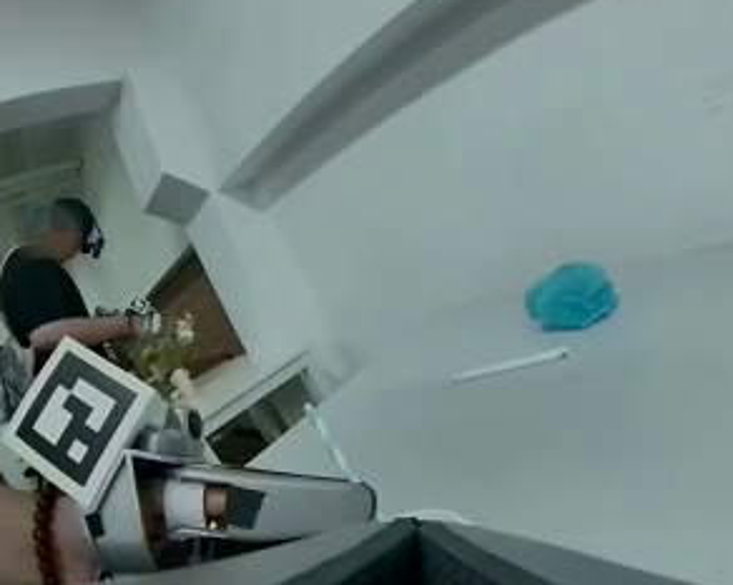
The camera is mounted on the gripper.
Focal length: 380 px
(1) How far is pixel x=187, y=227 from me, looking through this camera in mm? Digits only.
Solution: 1802
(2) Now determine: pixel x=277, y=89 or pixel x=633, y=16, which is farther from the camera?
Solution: pixel x=277, y=89
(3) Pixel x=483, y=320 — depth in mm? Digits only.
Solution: 770
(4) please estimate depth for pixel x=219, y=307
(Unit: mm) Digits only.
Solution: 2308
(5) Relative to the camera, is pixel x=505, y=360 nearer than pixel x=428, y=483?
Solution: no
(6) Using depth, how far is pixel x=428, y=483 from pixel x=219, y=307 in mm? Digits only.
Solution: 2184
